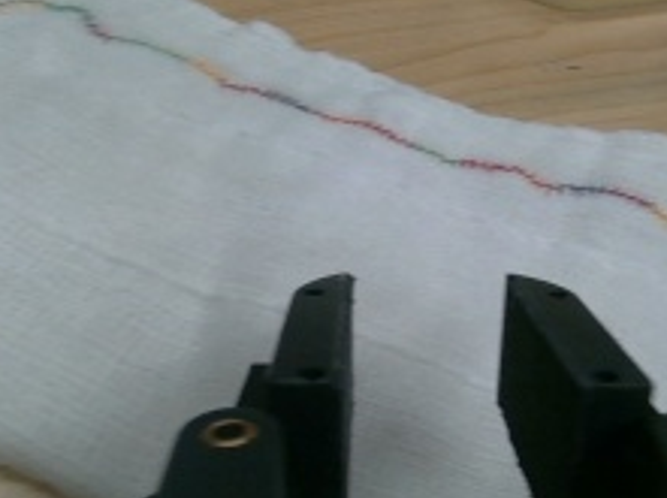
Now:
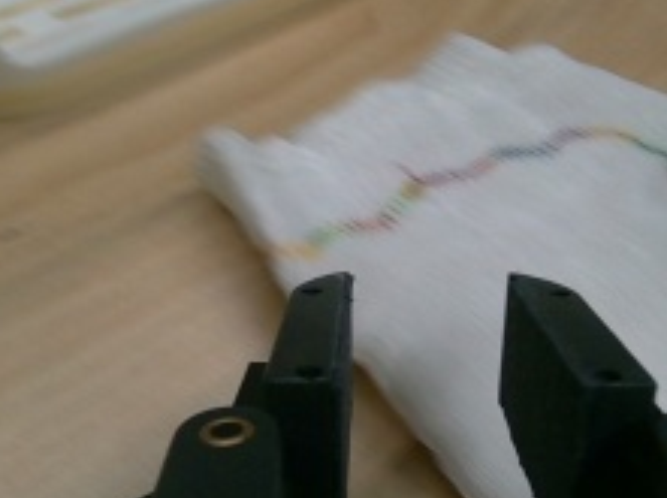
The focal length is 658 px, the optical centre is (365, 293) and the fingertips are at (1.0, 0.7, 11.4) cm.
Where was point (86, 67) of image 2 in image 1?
out of view
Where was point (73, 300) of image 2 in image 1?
[615, 111]
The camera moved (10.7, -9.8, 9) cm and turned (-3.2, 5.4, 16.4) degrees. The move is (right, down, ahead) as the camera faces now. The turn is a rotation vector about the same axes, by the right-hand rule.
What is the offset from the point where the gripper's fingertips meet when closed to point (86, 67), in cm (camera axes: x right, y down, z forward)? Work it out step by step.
Match in image 1: out of view, so can't triangulate
Estimated depth ~ 17.1 cm
Right of the camera = (x - centre x) * depth / focal length = (86 - 365) * 17.1 / 658 = -7.3 cm
Down from the camera = (y - centre y) * depth / focal length = (67 - 293) * 17.1 / 658 = -5.9 cm
From the fingertips = (right, down, depth) - fingertips = (-7.3, -5.9, 17.1) - (1.0, 0.7, 11.4) = (-8.3, -6.6, 5.7) cm
Would the fingertips close on that exact spot? no
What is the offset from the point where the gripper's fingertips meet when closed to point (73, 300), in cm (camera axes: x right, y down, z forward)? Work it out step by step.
Match in image 1: (615, 111)
Lens distortion: small
With the camera's turn undone = (615, 111) rotated by (3.2, -5.4, -16.4) degrees = (486, 22)
Parallax in x = 486 - 73 = 413 px
Pixels from centre = 486 - 365 = 121 px
Depth = (focal length * move right - pixels from centre * move ahead) / parallax = (658 * 10.7 - 121 * 9) / 413 = (7040.6 - 1089) / 413 = 5951.6 / 413 = 14.4 cm
Right of the camera = (x - centre x) * depth / focal length = (73 - 365) * 14.4 / 658 = -6.4 cm
Down from the camera = (y - centre y) * depth / focal length = (300 - 293) * 14.4 / 658 = 0.2 cm
From the fingertips = (right, down, depth) - fingertips = (-6.4, 0.2, 14.4) - (1.0, 0.7, 11.4) = (-7.4, -0.5, 3.0) cm
Would the fingertips close on that exact spot? no
